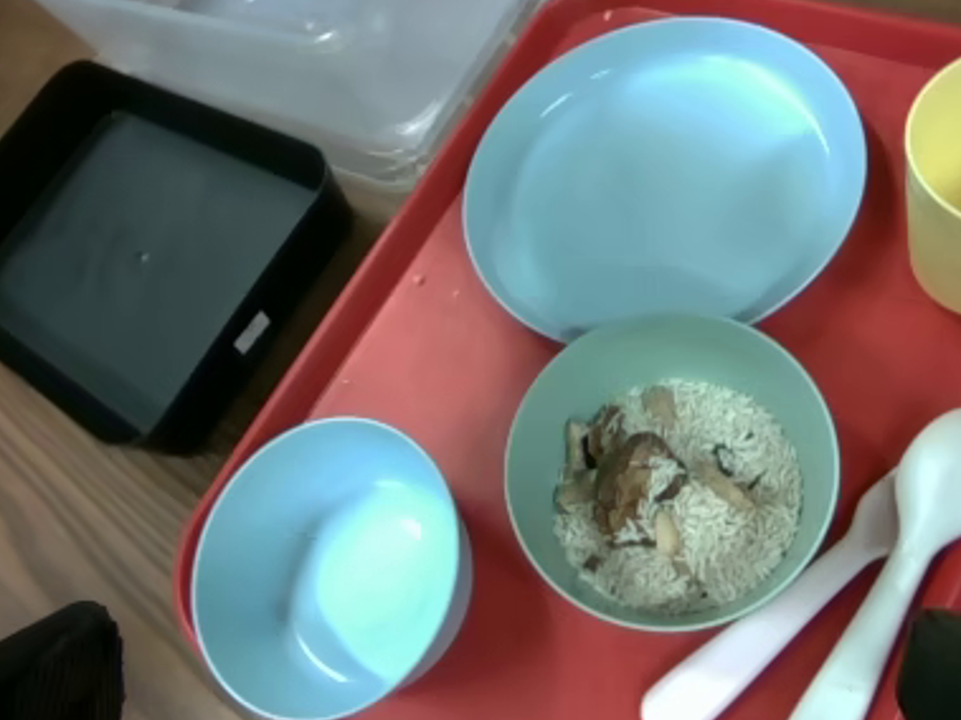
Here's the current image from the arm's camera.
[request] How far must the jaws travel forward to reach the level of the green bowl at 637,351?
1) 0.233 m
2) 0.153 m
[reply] 1) 0.233 m
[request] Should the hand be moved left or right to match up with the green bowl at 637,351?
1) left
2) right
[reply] 2) right
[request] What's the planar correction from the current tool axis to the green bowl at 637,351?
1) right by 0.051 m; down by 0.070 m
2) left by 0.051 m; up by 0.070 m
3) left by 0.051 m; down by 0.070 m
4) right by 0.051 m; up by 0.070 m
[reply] 1) right by 0.051 m; down by 0.070 m
